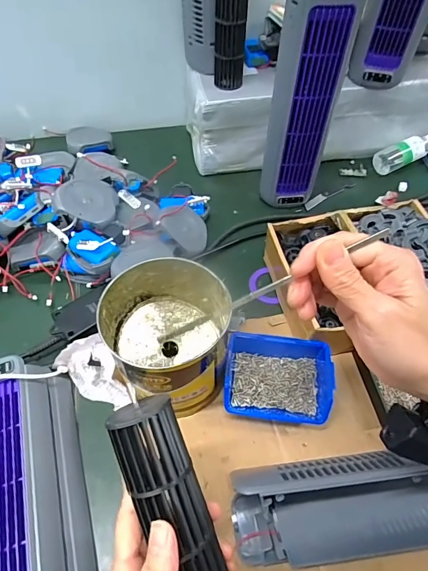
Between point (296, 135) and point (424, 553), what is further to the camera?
point (296, 135)

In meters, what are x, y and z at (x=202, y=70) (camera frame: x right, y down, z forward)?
(-0.019, -0.339, 0.613)

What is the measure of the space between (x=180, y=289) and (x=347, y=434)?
0.784ft

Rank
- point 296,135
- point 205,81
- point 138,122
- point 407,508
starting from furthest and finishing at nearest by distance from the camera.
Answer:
point 138,122 > point 205,81 > point 296,135 > point 407,508

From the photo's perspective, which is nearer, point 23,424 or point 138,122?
point 23,424

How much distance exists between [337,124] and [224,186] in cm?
21.4

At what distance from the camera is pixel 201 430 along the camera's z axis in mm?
405

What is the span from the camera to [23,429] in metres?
0.366

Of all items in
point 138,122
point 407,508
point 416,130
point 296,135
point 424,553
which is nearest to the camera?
point 424,553

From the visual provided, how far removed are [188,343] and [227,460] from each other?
126 mm

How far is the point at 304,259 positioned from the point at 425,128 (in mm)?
594

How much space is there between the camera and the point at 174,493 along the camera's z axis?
237 millimetres

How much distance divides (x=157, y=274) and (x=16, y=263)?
23.5 cm

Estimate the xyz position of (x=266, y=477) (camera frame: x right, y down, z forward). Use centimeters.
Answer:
(4.4, 16.2, 32.7)

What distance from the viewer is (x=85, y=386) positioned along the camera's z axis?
0.431 meters

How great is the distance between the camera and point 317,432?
0.413 metres

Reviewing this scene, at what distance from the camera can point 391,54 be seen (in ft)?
1.818

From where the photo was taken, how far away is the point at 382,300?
0.229 meters

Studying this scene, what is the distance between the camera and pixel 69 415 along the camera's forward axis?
0.415 meters

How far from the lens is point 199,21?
0.565m

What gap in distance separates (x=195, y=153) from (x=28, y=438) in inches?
19.41

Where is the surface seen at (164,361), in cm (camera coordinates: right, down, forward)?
(-5.3, 8.2, 41.7)

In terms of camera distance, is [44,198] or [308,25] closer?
[308,25]
